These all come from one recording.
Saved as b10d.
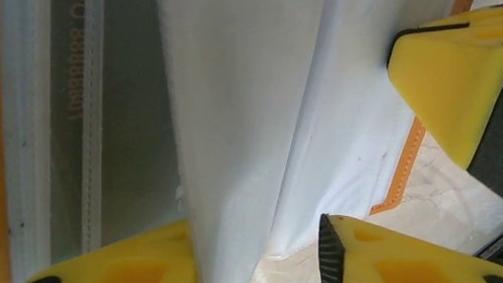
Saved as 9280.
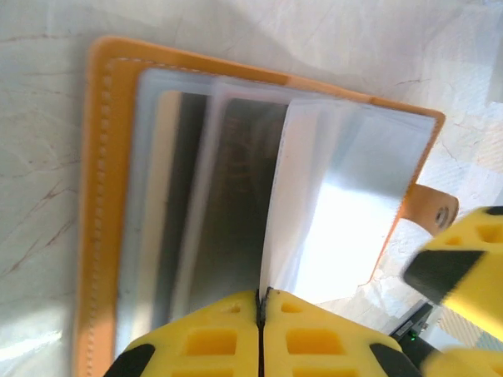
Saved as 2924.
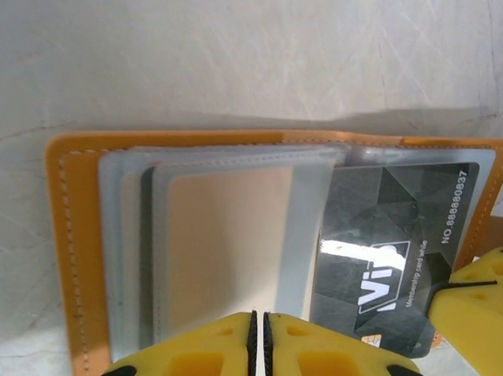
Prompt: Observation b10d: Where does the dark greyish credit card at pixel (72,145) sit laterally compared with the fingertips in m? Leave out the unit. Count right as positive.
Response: -0.045

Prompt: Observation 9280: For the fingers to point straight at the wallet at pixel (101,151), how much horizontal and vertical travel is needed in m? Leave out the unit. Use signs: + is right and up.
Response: (-0.036, 0.047)

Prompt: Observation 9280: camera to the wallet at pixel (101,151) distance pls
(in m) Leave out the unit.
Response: 0.073

